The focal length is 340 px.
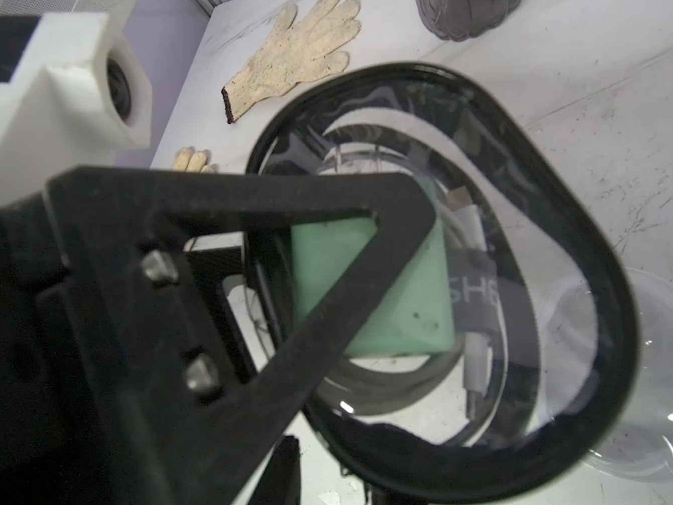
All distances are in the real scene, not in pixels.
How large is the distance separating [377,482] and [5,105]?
126 mm

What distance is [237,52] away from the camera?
54.4cm

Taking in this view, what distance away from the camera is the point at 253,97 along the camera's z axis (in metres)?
0.471

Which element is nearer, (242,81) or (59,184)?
(59,184)

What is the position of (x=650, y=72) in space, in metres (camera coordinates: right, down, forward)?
(0.226, -0.121, 0.249)

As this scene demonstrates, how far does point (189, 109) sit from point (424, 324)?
23.77 inches

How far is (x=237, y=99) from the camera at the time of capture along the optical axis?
48.6 centimetres

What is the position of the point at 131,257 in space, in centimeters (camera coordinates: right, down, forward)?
(-3.7, 0.1, 6.1)

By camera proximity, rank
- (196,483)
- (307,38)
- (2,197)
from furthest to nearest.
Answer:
(307,38) > (2,197) > (196,483)

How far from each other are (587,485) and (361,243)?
22.0 centimetres

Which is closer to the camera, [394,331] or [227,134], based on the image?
[394,331]

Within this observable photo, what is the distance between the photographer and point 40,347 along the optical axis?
0.052 meters

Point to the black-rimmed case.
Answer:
[584,258]

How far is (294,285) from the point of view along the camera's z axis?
85 millimetres

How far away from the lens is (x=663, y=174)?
227 mm

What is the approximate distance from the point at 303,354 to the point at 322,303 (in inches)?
0.43

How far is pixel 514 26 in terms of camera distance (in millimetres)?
314

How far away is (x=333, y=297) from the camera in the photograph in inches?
2.83
